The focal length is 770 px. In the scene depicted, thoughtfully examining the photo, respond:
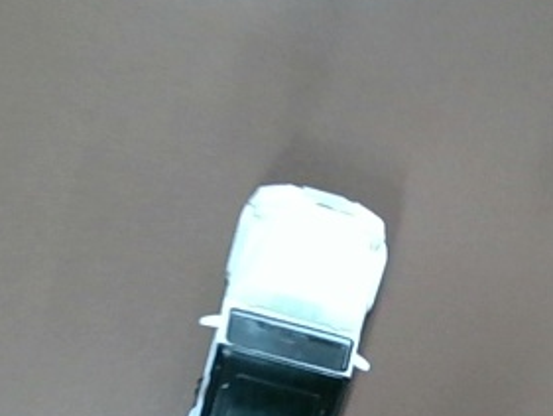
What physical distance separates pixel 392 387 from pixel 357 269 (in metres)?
0.06

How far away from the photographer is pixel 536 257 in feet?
0.91

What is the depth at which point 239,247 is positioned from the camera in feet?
0.87

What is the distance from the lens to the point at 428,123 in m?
0.28

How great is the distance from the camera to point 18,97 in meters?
0.28

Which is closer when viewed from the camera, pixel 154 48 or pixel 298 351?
pixel 298 351

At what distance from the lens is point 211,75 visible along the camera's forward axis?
0.900 feet

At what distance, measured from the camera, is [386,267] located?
0.917ft

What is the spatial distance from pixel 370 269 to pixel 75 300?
0.11 meters

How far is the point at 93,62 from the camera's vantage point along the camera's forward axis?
0.27 m

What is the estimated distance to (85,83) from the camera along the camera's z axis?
27.5 centimetres

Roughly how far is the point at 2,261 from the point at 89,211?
0.04 meters

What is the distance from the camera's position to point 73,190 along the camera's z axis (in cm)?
27.8

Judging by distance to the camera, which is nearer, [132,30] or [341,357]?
[341,357]

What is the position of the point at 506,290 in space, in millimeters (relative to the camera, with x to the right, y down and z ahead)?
(85, 31, 280)

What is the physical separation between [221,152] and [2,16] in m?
0.09

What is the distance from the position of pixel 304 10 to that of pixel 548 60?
0.09 meters

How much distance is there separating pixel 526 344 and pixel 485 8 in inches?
4.78

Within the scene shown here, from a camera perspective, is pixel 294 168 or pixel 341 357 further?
pixel 294 168

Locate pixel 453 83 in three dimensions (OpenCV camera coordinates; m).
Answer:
(0.062, -0.043, 0.273)

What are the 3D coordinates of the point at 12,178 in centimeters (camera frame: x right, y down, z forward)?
(-9.5, -1.0, 27.8)
